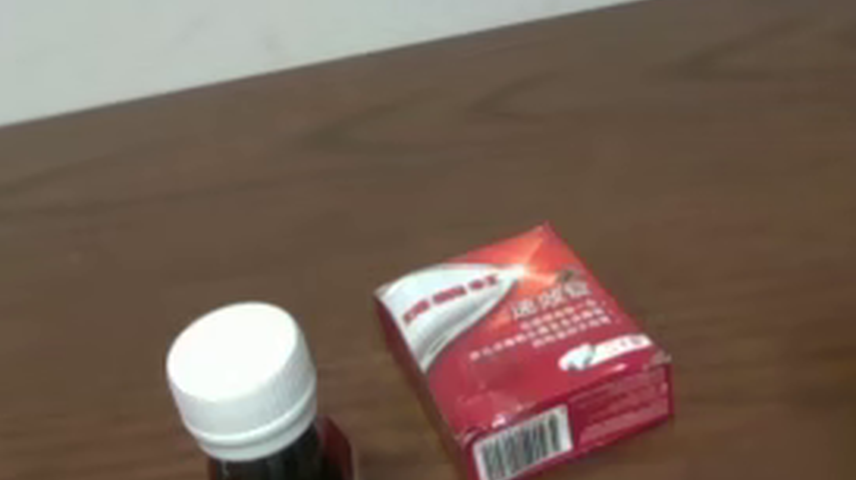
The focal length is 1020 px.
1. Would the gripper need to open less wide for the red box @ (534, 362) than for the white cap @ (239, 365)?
No.
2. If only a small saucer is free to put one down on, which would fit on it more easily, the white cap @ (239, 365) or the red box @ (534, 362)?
The white cap.
